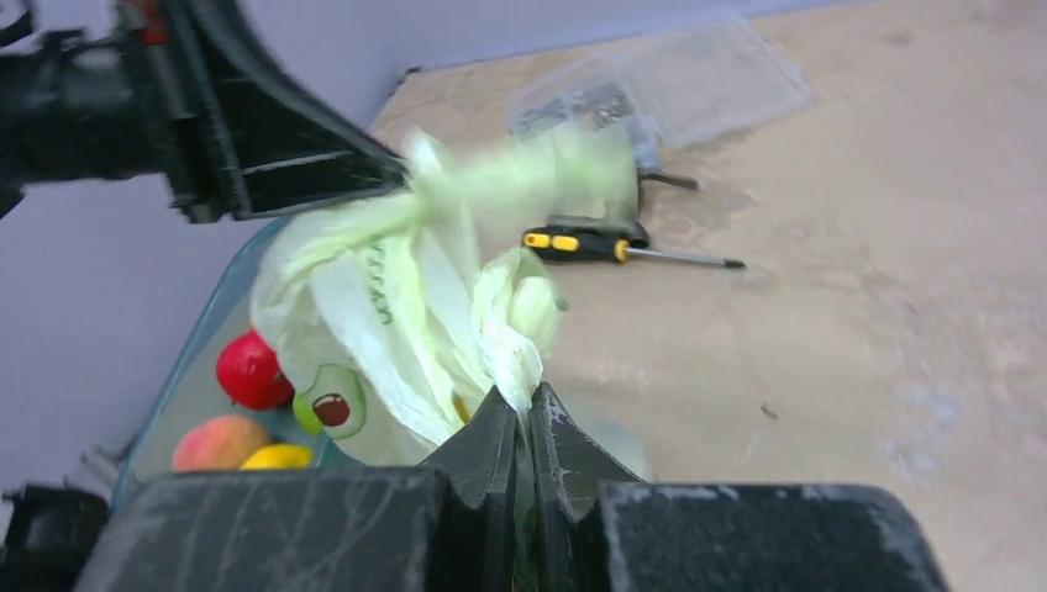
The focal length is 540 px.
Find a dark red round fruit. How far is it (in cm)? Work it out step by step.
Position in the image: (252, 381)
Edges: (228, 345), (277, 406)
Size in the image = sqrt((277 - 228)^2 + (406 - 345)^2) = 78 px
Physical size ≈ 7.6 cm
Depth = focal length * physical size / size in the image = 540 * 7.6 / 78 = 52.6 cm
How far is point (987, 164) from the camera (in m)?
0.375
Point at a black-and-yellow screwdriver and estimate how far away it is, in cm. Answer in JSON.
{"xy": [561, 246], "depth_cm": 47.7}
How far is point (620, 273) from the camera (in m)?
0.464
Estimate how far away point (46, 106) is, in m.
0.220
